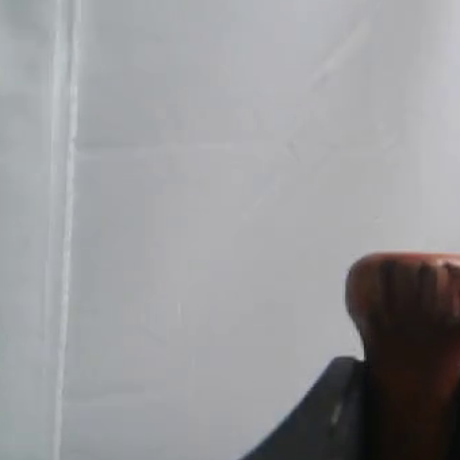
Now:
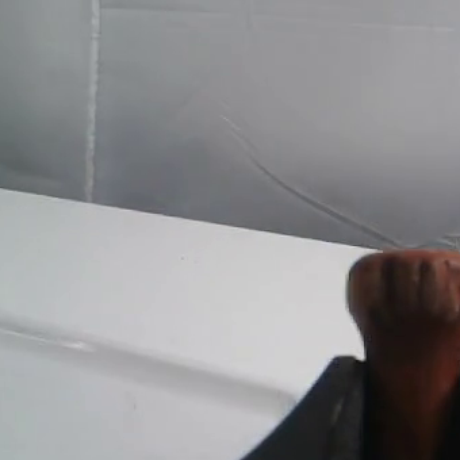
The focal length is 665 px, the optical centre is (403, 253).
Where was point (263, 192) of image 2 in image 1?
out of view
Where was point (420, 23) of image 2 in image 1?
hidden
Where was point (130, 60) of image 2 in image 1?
[91, 446]
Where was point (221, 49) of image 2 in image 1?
[173, 422]
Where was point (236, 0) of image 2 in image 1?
[184, 380]
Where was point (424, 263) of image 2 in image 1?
moved
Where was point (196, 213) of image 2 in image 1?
out of view
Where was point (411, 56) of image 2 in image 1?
hidden
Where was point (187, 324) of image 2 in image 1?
out of view
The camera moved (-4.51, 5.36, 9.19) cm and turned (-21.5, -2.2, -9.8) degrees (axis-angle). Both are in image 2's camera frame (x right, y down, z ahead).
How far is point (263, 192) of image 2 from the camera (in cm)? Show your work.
In image 1: out of view, so can't triangulate
Depth ≈ 65.7 cm
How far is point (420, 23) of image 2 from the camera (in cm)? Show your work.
In image 1: hidden, so can't triangulate
Depth ≈ 57.5 cm
